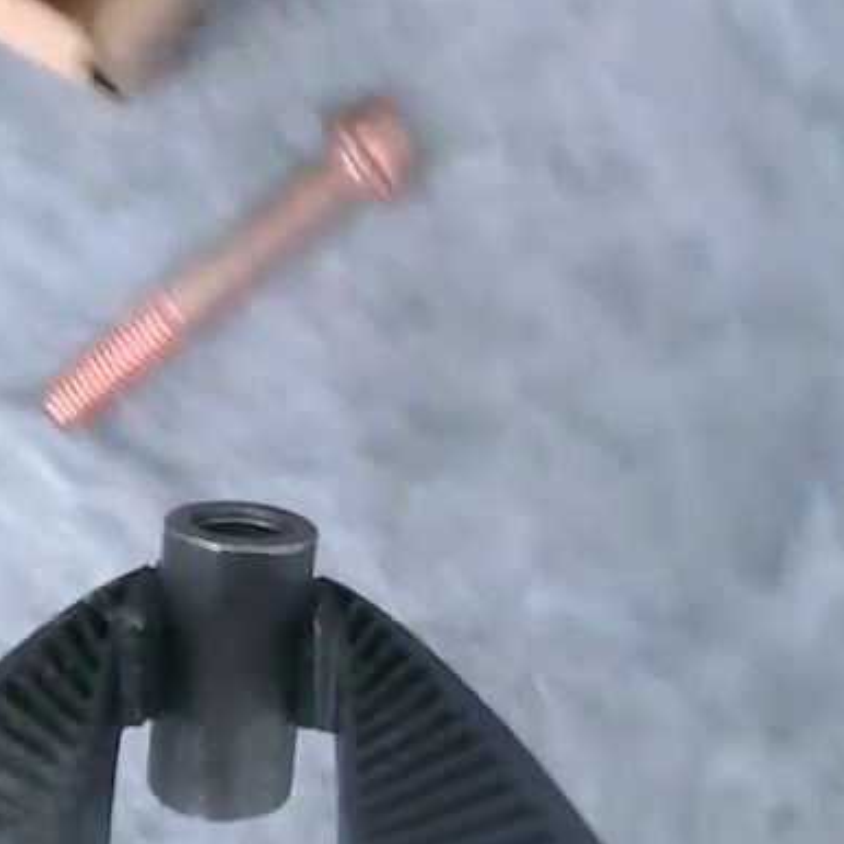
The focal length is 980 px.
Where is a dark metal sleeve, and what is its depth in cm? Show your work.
Pixel: (237, 560)
Endpoints: (225, 819), (239, 503)
Span in the image = √((239 − 225)² + (819 − 503)²) = 316 px
Actual span ≈ 3.8 cm
Distance from the camera = focal length × actual span ÷ span in the image = 980 × 3.8 ÷ 316 = 11.8 cm
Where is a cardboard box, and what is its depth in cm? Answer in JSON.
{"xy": [130, 7], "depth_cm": 13.0}
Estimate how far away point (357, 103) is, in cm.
16.4
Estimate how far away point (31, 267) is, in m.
0.169
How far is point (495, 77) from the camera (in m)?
0.164
